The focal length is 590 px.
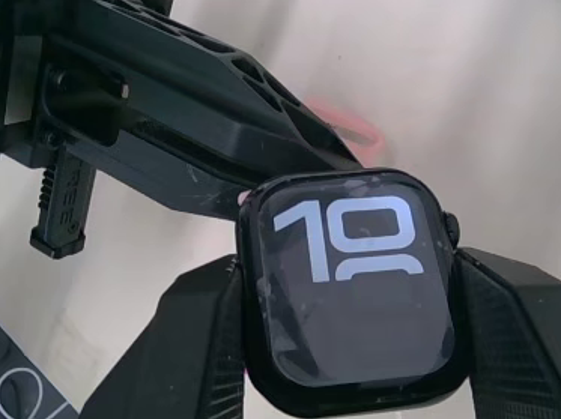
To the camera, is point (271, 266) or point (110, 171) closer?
point (271, 266)

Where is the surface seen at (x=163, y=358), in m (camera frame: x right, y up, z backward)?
(-0.014, -0.017, -0.068)

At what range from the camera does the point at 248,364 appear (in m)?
0.088

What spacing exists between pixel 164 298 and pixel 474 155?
114 mm

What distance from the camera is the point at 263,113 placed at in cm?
10.7

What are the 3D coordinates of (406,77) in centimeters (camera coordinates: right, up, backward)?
(4.0, 4.1, -18.4)

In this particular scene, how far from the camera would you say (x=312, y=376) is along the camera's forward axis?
8.4cm

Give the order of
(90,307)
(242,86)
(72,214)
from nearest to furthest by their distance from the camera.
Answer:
(242,86) → (72,214) → (90,307)

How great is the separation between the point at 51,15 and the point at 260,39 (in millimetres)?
118

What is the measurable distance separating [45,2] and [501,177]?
4.71 inches

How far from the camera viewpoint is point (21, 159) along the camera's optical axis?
0.433 ft

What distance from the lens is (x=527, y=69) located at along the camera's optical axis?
0.161m

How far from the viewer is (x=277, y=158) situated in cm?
10.8

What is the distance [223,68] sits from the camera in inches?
4.25

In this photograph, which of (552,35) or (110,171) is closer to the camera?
(110,171)

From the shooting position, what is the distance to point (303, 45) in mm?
212

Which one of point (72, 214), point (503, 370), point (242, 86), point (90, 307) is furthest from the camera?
point (90, 307)

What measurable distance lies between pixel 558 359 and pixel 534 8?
0.130 meters

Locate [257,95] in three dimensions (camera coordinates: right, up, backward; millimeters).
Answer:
(-4, 21, -107)

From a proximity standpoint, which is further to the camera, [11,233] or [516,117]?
[11,233]

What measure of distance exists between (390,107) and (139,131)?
0.094 metres

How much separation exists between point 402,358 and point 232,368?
0.082ft

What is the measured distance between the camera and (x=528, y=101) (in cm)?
15.9
